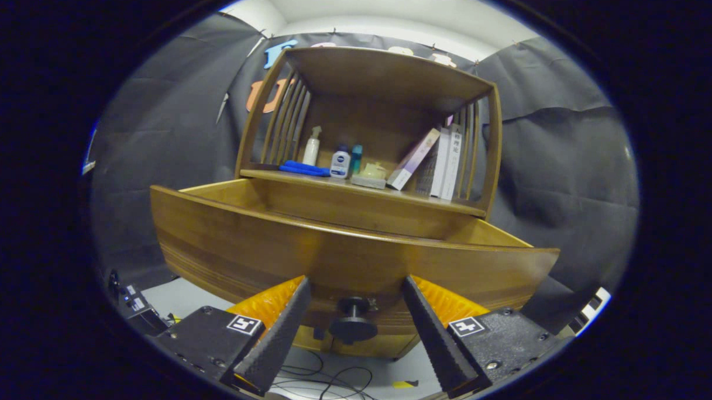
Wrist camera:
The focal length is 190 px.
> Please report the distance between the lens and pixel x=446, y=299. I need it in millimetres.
About 95 millimetres
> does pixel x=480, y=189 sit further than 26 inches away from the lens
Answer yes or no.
Yes
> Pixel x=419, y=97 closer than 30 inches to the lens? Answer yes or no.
Yes
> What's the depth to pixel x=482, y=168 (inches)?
About 36.7 inches
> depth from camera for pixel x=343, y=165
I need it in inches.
About 25.1 inches
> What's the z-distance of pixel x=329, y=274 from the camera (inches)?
About 5.4 inches
